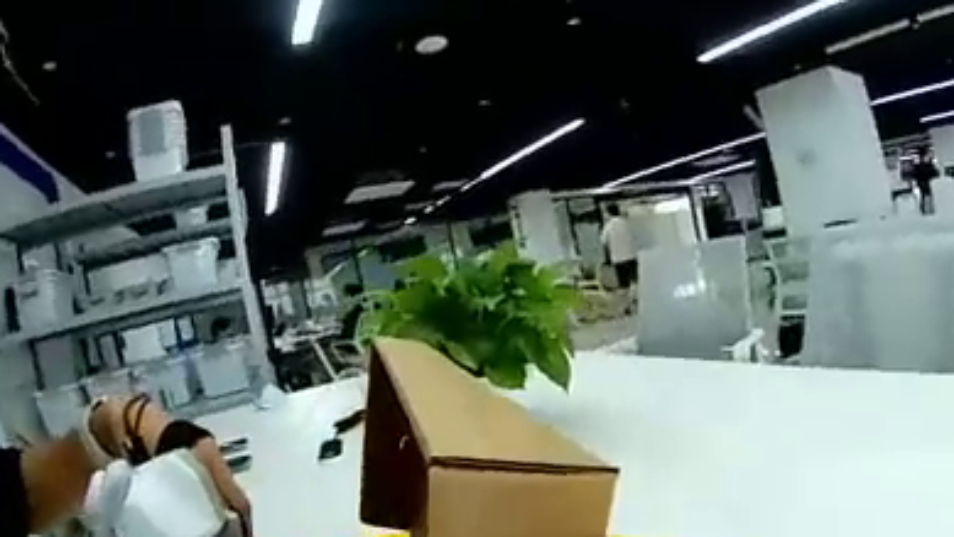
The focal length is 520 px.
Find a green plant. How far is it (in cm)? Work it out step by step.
Position in the image: (494, 310)
Edges: (402, 277), (570, 338)
Size in pixels = √((570 - 402)² + (338 - 277)²) = 179 px
Physical size ≈ 27.8 cm
Distance from the camera = focal length · physical size / size in pixels = 520 · 27.8 / 179 = 80.8 cm
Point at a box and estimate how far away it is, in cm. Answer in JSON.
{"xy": [506, 501], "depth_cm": 9.9}
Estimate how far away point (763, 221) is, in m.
5.163
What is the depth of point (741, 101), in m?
4.919
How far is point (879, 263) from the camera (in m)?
0.744
